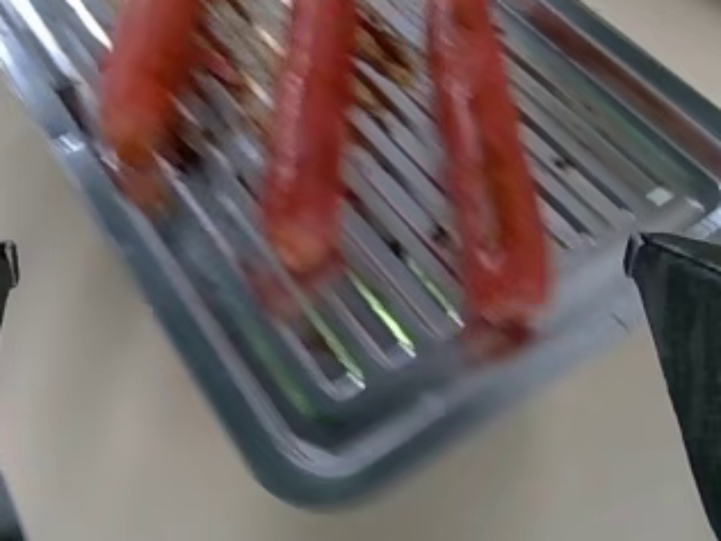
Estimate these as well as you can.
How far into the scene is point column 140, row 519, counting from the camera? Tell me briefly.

Depth: 8.0 inches.

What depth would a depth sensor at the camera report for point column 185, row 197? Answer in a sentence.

I'd estimate 8.2 inches.

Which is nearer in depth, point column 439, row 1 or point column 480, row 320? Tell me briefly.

Going with point column 480, row 320.

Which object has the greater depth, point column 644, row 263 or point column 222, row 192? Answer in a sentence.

Point column 222, row 192 is the farther one.

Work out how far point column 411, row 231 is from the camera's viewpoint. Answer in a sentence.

I'd say 8.3 inches.

